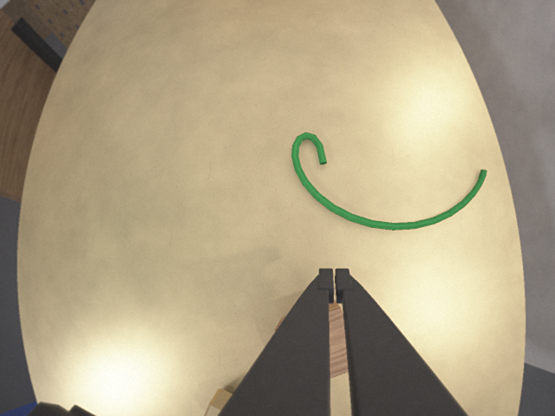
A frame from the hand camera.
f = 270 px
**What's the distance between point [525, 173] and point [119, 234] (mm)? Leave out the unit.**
738

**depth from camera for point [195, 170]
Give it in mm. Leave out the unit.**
230

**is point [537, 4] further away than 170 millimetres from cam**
Yes

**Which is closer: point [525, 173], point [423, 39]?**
point [423, 39]

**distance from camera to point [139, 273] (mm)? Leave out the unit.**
217

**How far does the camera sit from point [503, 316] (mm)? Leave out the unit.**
170

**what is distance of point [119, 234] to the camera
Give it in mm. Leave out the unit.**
227

